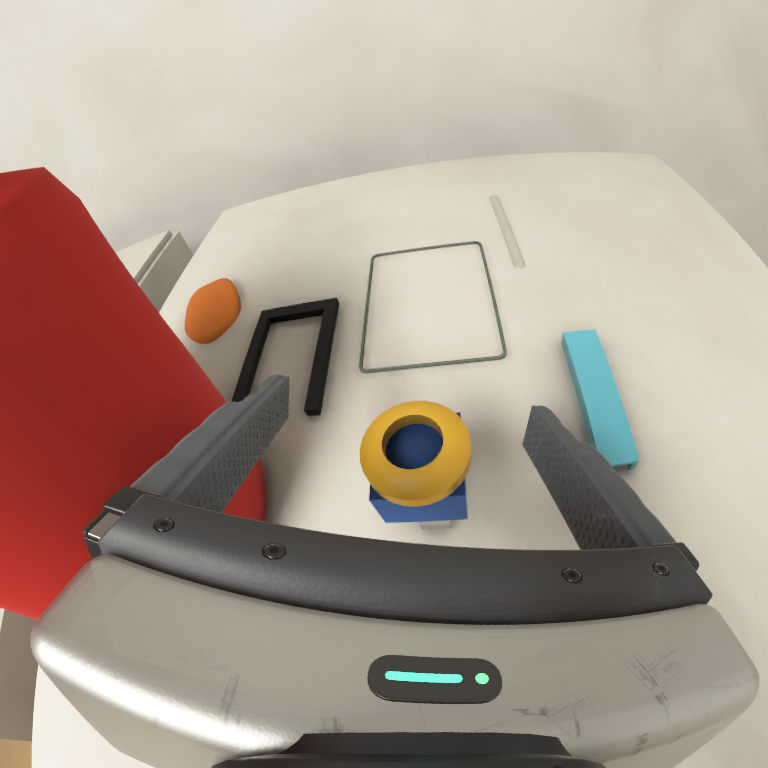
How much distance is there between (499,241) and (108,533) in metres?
0.454

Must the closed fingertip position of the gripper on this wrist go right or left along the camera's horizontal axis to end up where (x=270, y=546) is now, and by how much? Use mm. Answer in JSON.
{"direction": "left", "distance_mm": 35}

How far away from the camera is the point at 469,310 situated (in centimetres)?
36.8

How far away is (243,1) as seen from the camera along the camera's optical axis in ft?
1.516

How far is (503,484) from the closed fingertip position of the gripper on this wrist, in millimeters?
103

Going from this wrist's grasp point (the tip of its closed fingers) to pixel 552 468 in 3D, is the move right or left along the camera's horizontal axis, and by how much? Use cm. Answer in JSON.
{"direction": "right", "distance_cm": 6.1}

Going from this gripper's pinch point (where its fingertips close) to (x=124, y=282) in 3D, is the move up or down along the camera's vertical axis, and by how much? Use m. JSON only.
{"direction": "up", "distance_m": 0.067}

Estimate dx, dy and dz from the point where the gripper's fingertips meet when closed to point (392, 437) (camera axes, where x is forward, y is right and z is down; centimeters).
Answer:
(-1.2, -0.9, 1.2)

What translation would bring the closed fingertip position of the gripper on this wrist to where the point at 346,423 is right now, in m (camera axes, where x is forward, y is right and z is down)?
(0.113, -0.044, 0.017)

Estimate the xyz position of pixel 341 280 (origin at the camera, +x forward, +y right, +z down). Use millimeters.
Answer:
(441, -48, -118)

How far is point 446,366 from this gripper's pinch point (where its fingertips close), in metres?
0.135

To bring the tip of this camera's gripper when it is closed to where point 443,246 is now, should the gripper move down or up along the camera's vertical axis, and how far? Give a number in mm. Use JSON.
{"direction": "up", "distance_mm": 174}

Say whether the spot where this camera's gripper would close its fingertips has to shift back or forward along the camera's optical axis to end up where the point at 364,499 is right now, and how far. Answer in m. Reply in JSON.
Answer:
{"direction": "forward", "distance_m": 0.069}

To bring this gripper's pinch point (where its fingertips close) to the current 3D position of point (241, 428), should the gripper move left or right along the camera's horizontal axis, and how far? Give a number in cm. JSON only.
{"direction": "left", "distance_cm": 6.7}

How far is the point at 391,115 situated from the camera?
67.3cm

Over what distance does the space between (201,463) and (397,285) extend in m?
0.334

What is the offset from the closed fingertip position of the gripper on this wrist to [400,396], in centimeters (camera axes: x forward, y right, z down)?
(11.8, 0.0, -0.5)

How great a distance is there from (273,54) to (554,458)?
0.831m

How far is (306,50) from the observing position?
55.9cm

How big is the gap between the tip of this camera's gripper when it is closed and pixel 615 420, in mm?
160
